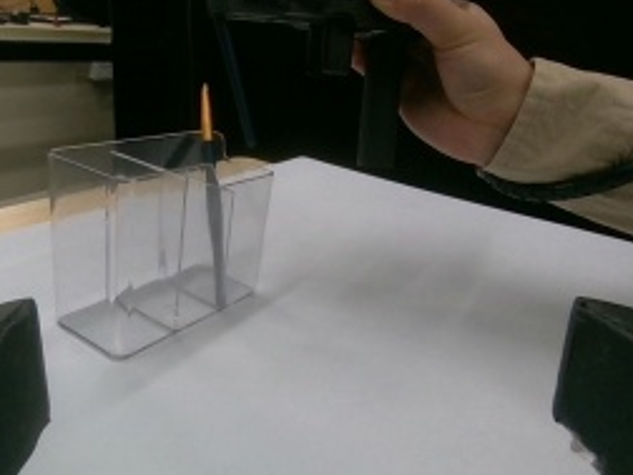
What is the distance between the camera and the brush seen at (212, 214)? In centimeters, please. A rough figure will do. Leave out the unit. 30
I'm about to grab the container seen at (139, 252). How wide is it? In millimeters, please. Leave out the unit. 129
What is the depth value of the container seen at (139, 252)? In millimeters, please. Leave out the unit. 271
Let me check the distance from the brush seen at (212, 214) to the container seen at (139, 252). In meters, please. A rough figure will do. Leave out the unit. 0.05
